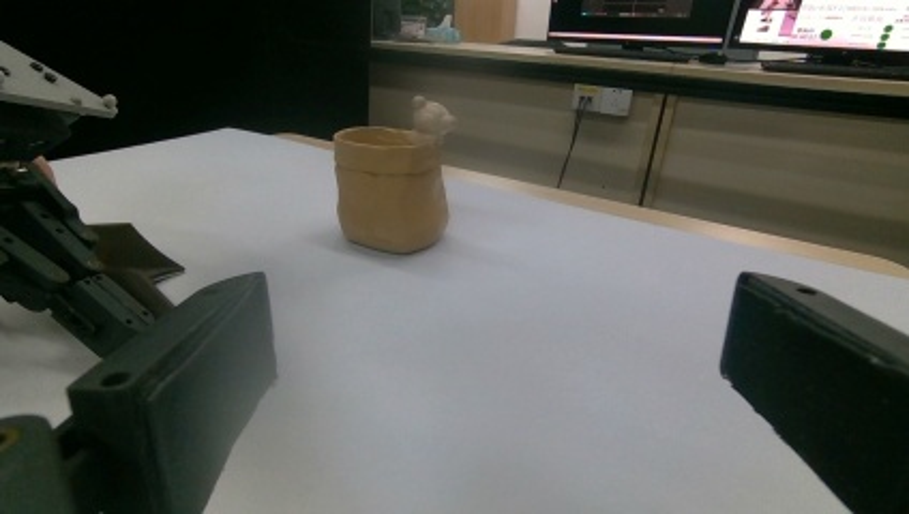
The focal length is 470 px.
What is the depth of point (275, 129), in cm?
129.2
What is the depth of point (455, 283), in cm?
30.7
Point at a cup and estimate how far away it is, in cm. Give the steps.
Position in the image: (391, 187)
Edges: (335, 171), (442, 177)
Span in the image = √((442 − 335)² + (177 − 171)²) = 107 px
Actual span ≈ 7.7 cm
Depth = focal length × actual span / span in the image = 470 × 7.7 / 107 = 33.8 cm
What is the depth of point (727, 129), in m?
1.288
